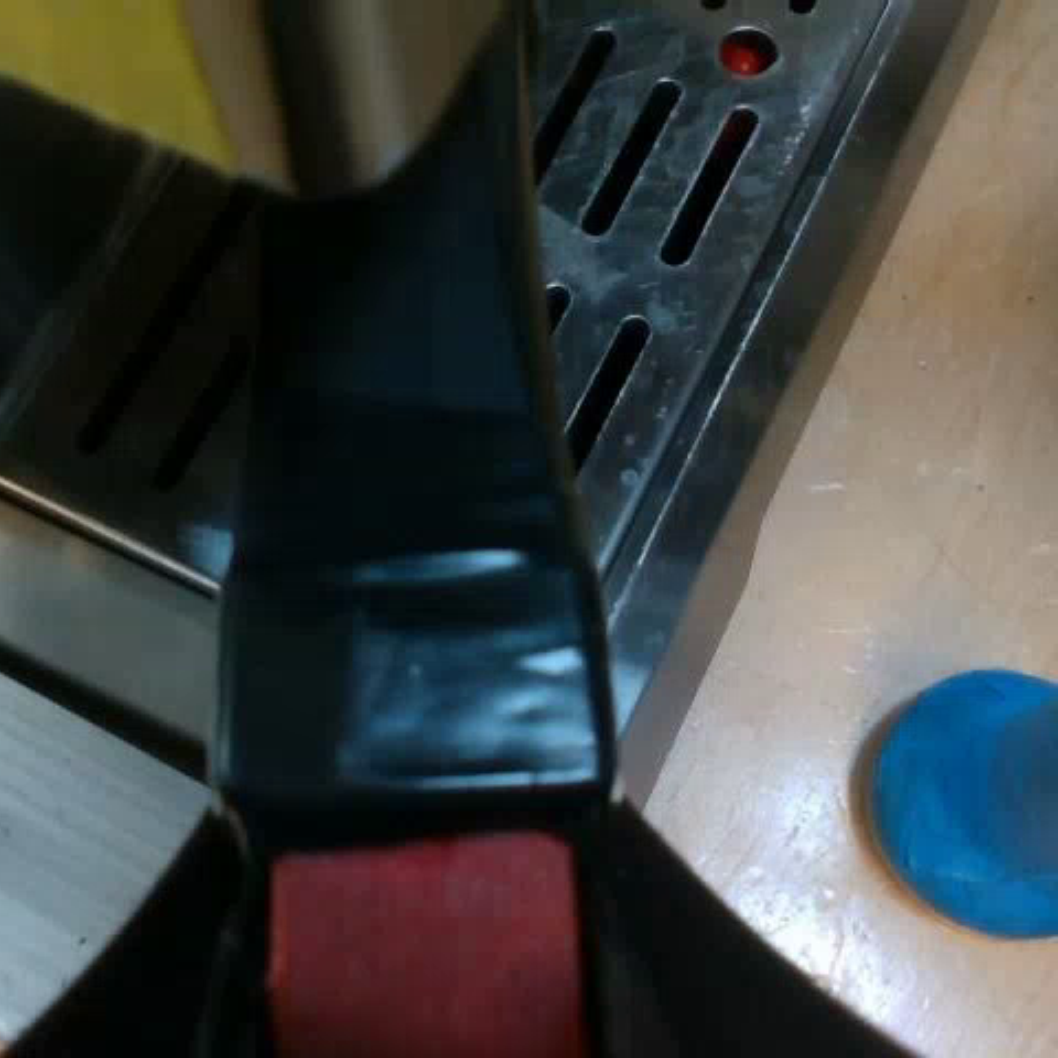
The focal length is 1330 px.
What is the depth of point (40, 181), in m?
0.231
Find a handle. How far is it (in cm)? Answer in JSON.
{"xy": [406, 510], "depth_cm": 9.1}
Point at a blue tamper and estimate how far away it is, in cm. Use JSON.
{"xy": [968, 803], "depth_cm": 24.6}
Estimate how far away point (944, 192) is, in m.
0.310
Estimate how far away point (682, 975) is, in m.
0.080
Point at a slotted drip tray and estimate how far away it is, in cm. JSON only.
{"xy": [686, 199], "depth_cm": 25.0}
